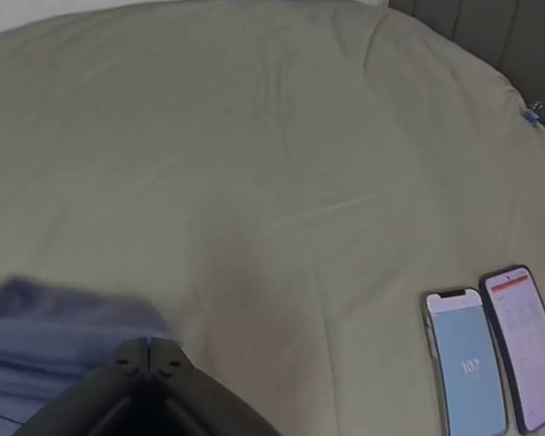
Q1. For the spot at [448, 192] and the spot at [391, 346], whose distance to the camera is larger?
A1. spot at [448, 192]

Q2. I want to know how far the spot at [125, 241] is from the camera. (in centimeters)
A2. 29.2

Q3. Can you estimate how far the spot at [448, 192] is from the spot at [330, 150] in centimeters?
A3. 14.9

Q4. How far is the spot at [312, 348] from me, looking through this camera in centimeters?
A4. 26.5

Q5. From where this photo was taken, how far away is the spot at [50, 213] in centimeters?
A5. 29.4

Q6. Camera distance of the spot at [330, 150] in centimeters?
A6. 40.3

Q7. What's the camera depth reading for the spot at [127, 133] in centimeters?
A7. 38.2

